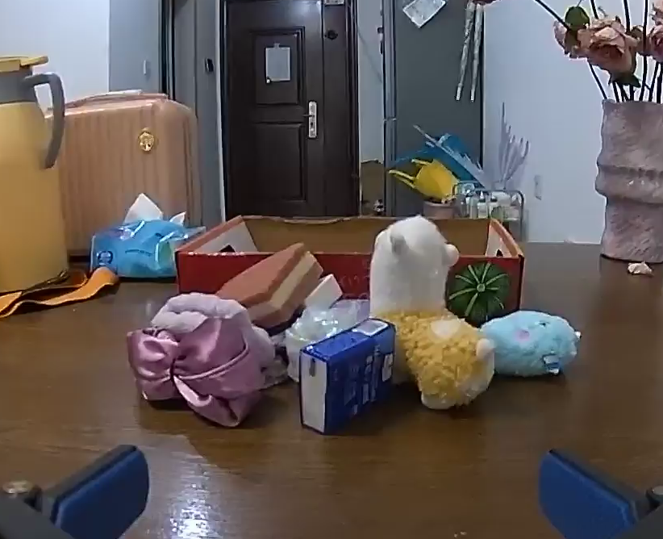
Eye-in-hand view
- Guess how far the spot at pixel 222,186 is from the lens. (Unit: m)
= 5.200
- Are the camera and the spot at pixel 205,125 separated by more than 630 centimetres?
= No
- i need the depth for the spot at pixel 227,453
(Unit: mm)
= 348
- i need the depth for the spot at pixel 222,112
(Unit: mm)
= 5087
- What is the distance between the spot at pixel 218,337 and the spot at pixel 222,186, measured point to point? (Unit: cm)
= 495.7
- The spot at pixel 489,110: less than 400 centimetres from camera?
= Yes
